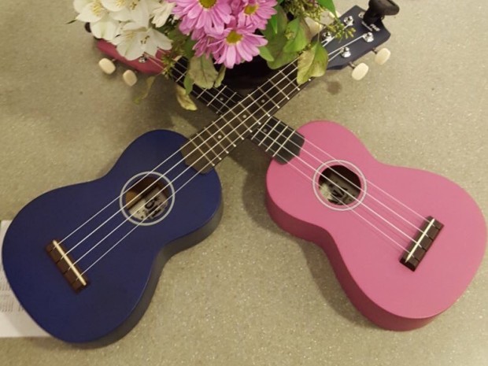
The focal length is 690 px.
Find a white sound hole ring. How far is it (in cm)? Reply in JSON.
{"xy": [160, 182], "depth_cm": 78.2}
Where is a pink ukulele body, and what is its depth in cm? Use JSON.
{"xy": [378, 227], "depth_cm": 76.2}
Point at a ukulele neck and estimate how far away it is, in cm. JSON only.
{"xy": [243, 120], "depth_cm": 79.4}
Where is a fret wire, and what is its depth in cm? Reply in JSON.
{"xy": [224, 135], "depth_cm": 79.0}
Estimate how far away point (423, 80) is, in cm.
90.0
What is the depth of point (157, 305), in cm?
79.1
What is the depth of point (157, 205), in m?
0.793
